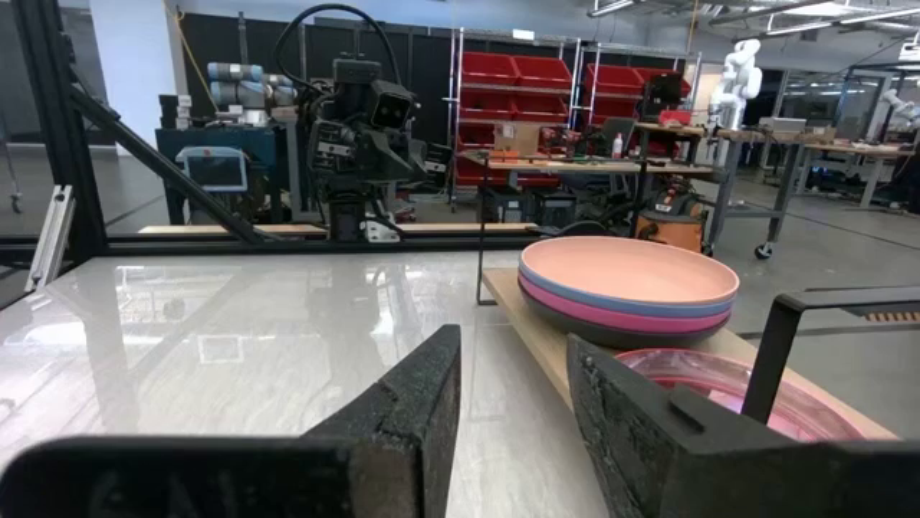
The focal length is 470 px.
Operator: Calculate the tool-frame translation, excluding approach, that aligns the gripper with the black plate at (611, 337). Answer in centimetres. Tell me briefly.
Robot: Shift 10.8 centimeters to the right and 13.1 centimeters down.
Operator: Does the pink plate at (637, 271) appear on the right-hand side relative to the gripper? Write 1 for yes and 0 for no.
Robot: 1
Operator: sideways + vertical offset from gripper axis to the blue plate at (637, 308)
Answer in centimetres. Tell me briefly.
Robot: Shift 12.2 centimeters to the right and 10.2 centimeters down.
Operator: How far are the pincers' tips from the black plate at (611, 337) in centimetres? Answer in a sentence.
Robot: The straight-line distance between the gripper tips and the black plate at (611, 337) is 28.6 centimeters.
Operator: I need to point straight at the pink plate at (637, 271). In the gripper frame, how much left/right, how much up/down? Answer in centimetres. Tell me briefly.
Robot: Move 16.7 centimeters to the right and 12.0 centimeters down.
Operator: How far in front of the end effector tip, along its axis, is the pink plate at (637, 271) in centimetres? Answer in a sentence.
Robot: Counting only the direction the gripper points, the pink plate at (637, 271) is ahead of the jaw tips by 34.5 centimeters.
